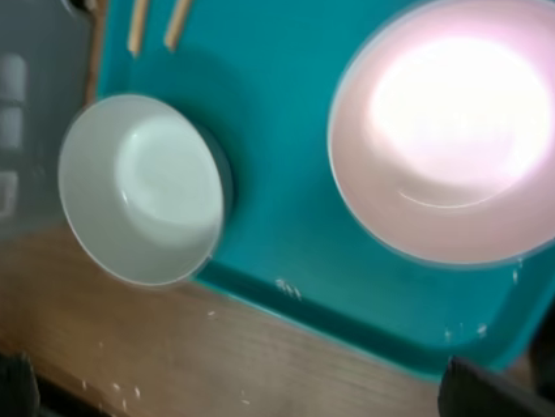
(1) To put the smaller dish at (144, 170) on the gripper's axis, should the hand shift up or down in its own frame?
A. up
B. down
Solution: B.
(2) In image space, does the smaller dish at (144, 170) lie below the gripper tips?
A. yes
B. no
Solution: B.
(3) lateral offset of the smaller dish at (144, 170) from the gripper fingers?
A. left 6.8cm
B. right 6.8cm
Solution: A.
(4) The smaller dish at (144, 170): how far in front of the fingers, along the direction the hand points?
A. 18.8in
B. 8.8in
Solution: B.
